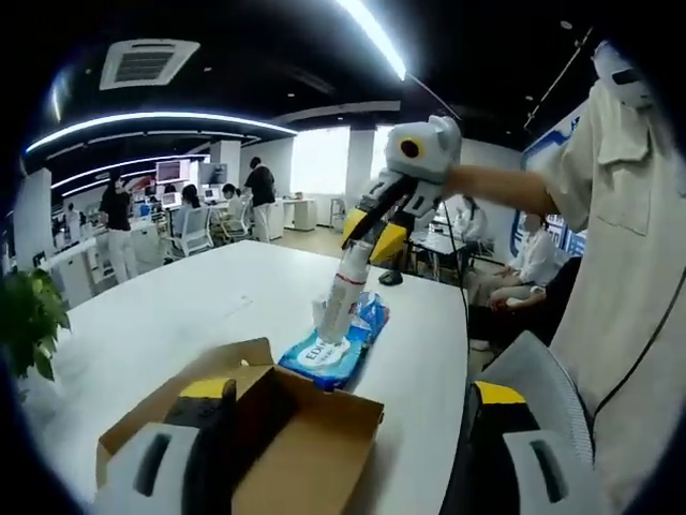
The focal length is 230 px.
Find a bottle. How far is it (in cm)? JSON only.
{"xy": [354, 268], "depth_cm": 22.3}
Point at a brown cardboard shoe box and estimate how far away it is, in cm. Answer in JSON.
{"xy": [308, 471], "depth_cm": 20.4}
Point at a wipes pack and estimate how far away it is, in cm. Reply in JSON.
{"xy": [329, 364], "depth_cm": 34.9}
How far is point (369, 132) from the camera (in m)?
3.922
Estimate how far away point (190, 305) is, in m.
0.522
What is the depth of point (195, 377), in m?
0.283
